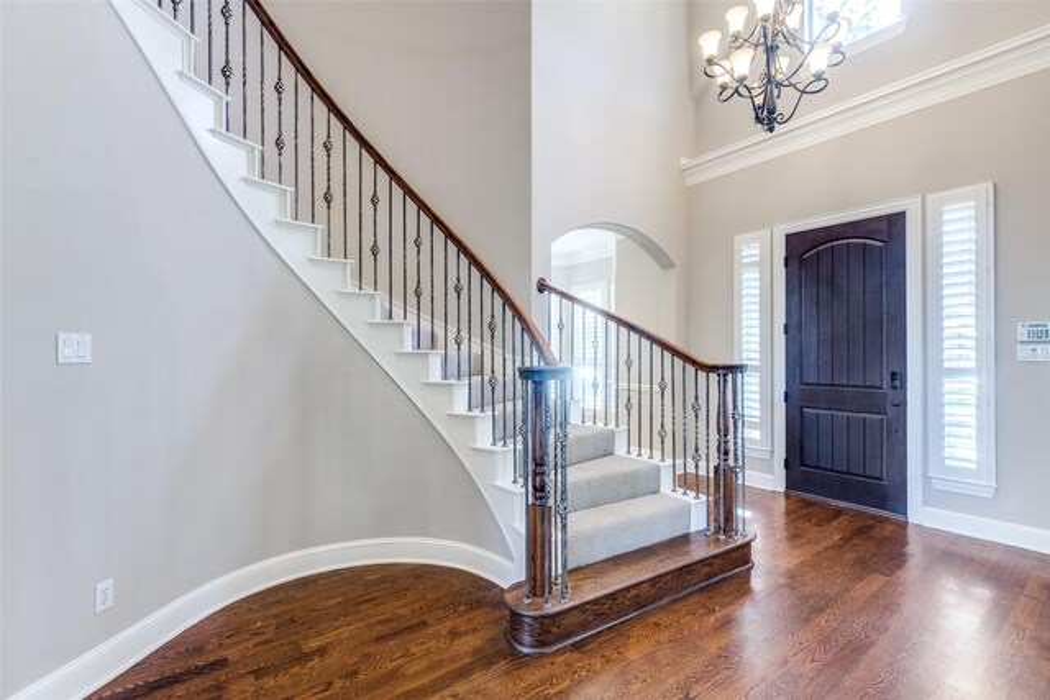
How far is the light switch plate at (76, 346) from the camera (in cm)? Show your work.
Endpoints: (55, 348), (92, 348)
Real span ≈ 13.4 cm
Span in pixels = 92 - 55 = 37 px
Focal length ≈ 500 px
Distance = focal length * real span / span in pixels = 500 * 13.4 / 37 = 181.1 cm
